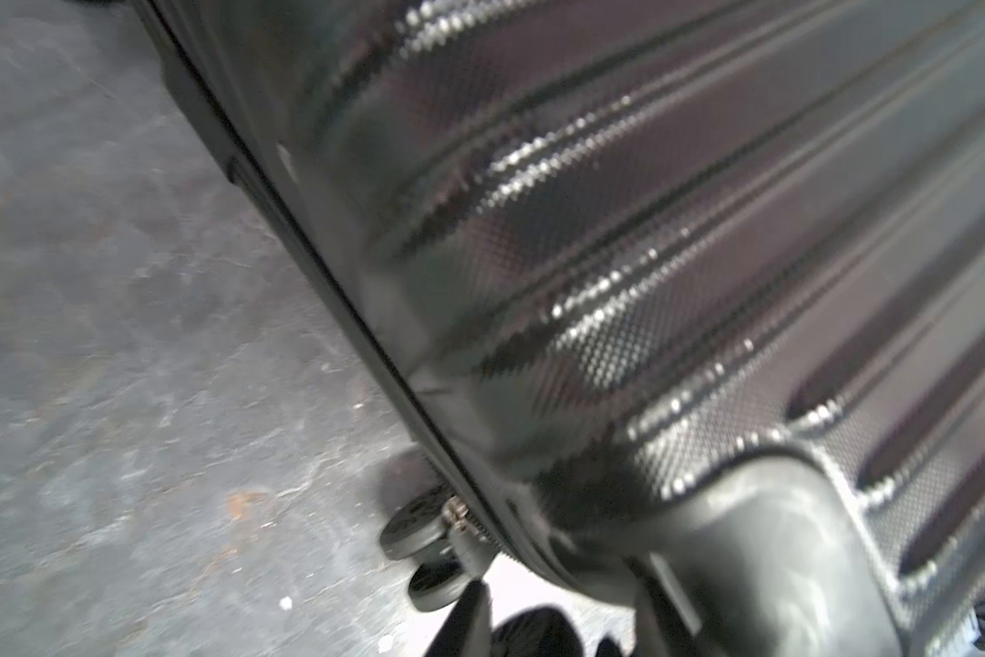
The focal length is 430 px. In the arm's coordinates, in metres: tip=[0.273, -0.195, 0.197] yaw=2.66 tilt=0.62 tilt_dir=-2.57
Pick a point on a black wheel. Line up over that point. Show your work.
Black wheel: at (416, 527)
Spot straight below the gripper: (455, 470)
Offset right in the picture ~ -0.024 m
Offset up in the picture ~ -0.024 m
Picture right, in the arm's axes = (cos(yaw), sin(yaw)) = (cos(2.66), sin(2.66)) = (-0.886, 0.463)
Picture up, in the arm's axes = (-sin(yaw), cos(yaw)) = (-0.463, -0.886)
Move = offset right * picture right + offset up * picture up = -0.024 * (-0.886, 0.463) + (-0.024) * (-0.463, -0.886) = (0.032, 0.010) m
Target = tip + move = (0.273, -0.195) + (0.032, 0.010) = (0.305, -0.185) m
Length of the move = sqrt(0.032**2 + 0.010**2) = 0.034 m
Lined up already (within 0.02 m)? 0.034 >= 0.02, so no
